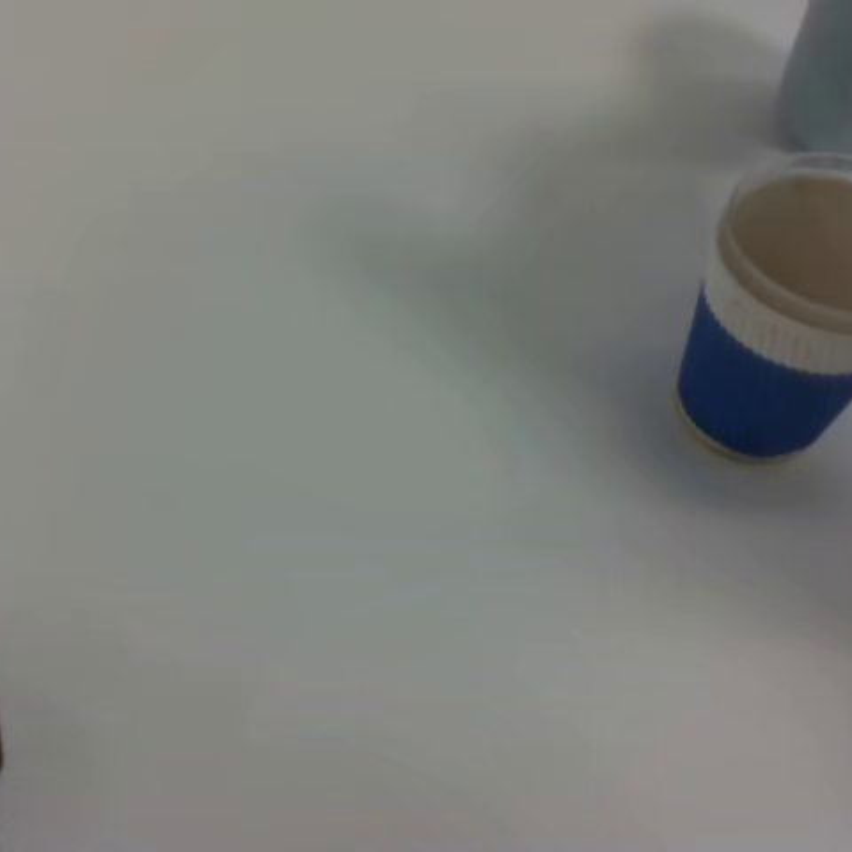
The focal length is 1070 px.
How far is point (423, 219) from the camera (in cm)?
42.5
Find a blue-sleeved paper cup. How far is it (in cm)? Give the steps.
Position in the image: (810, 300)
Endpoints: (771, 459), (851, 158)
Span in pixels = sqrt((851 - 771)^2 + (459 - 158)^2) = 311 px
True span ≈ 9.5 cm
Depth = focal length * true span / span in pixels = 1070 * 9.5 / 311 = 32.7 cm
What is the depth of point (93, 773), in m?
0.287
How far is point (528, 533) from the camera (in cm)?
33.8
